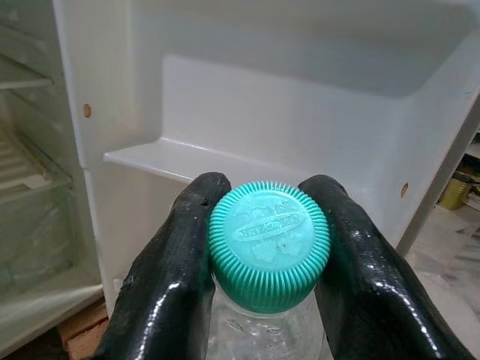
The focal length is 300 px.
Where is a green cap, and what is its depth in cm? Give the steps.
Position in the image: (268, 240)
Edge pixels: (268, 182), (268, 313)
Size in pixels = 313 − 182 = 131 px
True size ≈ 3.3 cm
Depth = focal length × true size ÷ size in pixels = 300 × 3.3 ÷ 131 = 7.6 cm
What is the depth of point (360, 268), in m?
0.06
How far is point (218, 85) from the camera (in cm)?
33.4
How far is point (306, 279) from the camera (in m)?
0.07
